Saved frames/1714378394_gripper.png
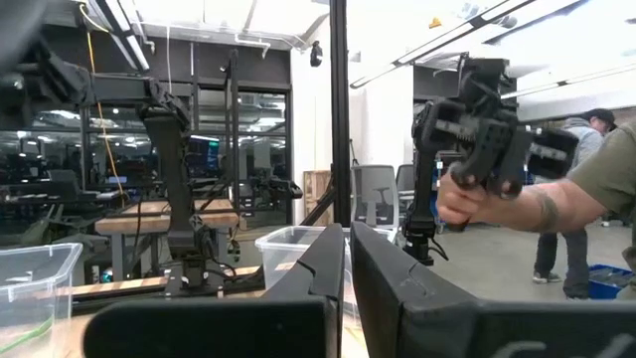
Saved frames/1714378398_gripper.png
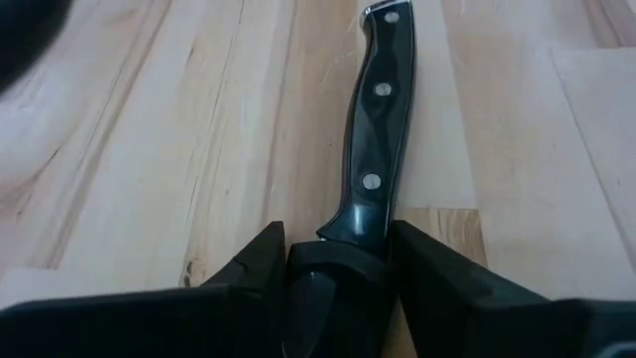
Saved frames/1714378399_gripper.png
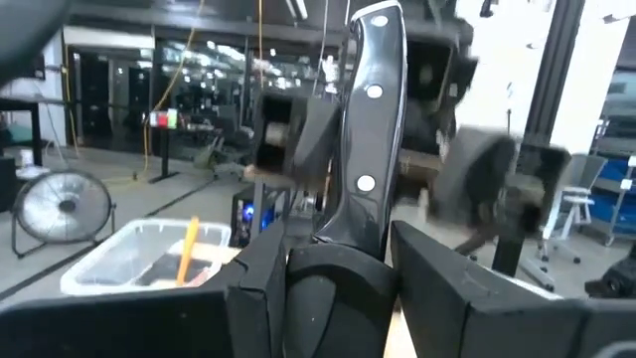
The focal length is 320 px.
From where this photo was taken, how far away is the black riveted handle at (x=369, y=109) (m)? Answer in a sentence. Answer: Judging by eye, the black riveted handle at (x=369, y=109) is 0.115 m from the camera.
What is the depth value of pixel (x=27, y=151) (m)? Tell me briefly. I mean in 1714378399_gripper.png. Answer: The range from the camera to pixel (x=27, y=151) is 3.455 m.
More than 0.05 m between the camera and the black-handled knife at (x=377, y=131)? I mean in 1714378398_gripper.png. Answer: yes
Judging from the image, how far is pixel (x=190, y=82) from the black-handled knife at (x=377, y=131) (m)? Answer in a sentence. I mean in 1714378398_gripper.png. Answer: Between pixel (x=190, y=82) and the black-handled knife at (x=377, y=131), the distance is 0.072 m.
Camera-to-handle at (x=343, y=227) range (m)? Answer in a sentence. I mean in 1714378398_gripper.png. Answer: Along the camera's viewing axis, the handle at (x=343, y=227) is 0.091 m out.
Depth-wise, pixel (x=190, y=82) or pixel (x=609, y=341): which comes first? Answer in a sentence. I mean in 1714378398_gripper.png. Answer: Measured from the camera, the closer of pixel (x=190, y=82) and pixel (x=609, y=341) is pixel (x=609, y=341).
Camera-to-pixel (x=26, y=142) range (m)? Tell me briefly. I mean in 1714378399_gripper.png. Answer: The range from the camera to pixel (x=26, y=142) is 3.480 m.
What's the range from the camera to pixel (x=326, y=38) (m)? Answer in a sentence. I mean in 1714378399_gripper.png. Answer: Judging by eye, pixel (x=326, y=38) is 4.136 m from the camera.
